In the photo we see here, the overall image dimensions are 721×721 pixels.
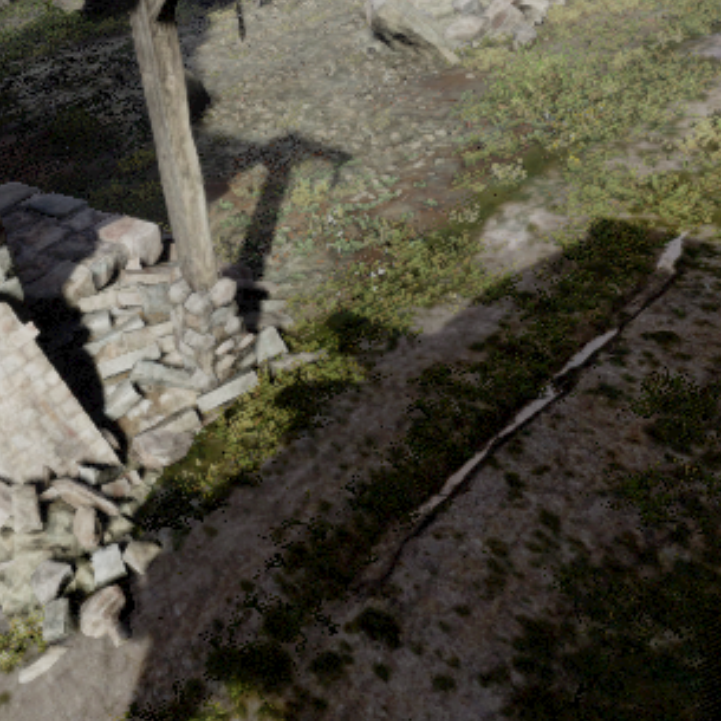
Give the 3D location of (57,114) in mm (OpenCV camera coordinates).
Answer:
(-6585, -5384, 15337)

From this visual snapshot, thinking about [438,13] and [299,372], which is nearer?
[299,372]

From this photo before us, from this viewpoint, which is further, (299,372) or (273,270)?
(273,270)

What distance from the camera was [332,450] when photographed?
7330mm

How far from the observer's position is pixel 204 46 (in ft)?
59.9

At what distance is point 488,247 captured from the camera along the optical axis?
31.6ft

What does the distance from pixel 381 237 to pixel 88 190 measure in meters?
5.85

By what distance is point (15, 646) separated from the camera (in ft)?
19.6

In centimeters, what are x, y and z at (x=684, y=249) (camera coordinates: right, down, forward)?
(345, -126, 919)

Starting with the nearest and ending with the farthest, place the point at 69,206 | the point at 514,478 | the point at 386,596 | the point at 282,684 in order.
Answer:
the point at 282,684 → the point at 386,596 → the point at 514,478 → the point at 69,206

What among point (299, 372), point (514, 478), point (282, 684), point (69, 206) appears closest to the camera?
point (282, 684)

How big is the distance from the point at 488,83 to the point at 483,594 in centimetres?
981

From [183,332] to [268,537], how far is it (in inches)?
99.3

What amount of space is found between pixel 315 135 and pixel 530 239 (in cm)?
491

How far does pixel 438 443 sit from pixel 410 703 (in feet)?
8.13

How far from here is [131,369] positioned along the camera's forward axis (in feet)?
26.1

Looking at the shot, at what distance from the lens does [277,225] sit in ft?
35.5

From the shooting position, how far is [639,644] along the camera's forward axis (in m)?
5.81

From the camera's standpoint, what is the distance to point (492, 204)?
10.4 metres

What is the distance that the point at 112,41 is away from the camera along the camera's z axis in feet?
68.4

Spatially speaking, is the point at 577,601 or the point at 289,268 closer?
the point at 577,601

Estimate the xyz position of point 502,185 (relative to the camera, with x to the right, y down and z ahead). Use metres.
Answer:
(1.82, -2.41, 10.80)

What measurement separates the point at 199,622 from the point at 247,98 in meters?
11.4
